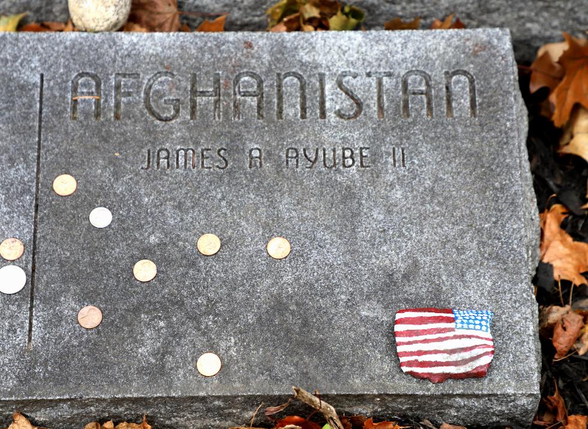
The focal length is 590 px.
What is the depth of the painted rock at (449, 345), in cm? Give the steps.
Edge pixels: (395, 345), (494, 345)
Actual size: about 39.1 cm
Size in the image = 494 - 395 = 99 px
Distance from the camera = focal length * actual size / size in the image = 590 * 39.1 / 99 = 233.0 cm
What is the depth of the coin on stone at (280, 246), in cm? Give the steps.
Edge pixels: (266, 248), (291, 248)
Actual size: about 10.4 cm
Size in the image = 291 - 266 = 25 px
Distance from the camera = focal length * actual size / size in the image = 590 * 10.4 / 25 = 245.4 cm
